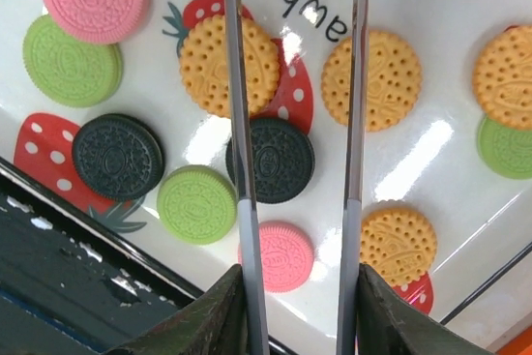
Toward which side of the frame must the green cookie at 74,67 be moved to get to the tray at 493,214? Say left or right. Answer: right
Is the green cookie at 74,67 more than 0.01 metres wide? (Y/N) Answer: Y
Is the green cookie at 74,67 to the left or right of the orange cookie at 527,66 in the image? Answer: left
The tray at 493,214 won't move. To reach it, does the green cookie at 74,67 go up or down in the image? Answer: down
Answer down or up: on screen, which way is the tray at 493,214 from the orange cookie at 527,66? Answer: down
